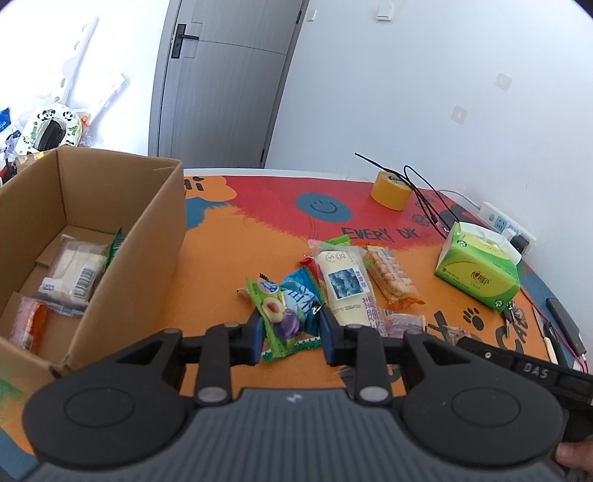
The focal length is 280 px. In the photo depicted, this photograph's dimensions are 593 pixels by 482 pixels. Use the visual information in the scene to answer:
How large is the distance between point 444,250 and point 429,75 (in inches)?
30.46

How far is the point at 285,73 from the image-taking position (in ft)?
5.378

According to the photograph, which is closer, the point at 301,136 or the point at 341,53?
the point at 341,53

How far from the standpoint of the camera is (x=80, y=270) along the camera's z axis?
0.582 ft

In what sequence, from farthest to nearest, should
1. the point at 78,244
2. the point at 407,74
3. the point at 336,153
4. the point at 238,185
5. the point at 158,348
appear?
the point at 336,153 → the point at 407,74 → the point at 238,185 → the point at 78,244 → the point at 158,348

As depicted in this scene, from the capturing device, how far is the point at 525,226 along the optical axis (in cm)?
56.2

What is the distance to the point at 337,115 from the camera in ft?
4.120

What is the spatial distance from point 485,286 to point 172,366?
15.94 inches

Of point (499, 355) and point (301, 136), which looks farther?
point (301, 136)

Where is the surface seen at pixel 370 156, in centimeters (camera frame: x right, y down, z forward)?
(32.7, -39.1, 109.8)

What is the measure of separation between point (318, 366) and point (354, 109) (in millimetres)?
1209

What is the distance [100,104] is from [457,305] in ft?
5.953

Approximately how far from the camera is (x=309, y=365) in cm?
21.6

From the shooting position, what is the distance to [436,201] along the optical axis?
26.15 inches

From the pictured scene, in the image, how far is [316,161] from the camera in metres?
1.450

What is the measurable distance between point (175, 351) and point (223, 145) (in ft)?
6.449

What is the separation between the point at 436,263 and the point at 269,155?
1.785 metres

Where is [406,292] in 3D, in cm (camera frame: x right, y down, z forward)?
(12.7, 4.9, 28.9)

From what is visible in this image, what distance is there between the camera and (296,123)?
1.603 m

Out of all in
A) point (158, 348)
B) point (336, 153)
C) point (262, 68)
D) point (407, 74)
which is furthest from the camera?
point (262, 68)

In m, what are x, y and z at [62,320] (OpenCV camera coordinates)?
(-0.187, 0.058, 0.160)

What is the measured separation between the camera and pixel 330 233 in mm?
390

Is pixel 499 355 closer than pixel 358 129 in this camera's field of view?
Yes
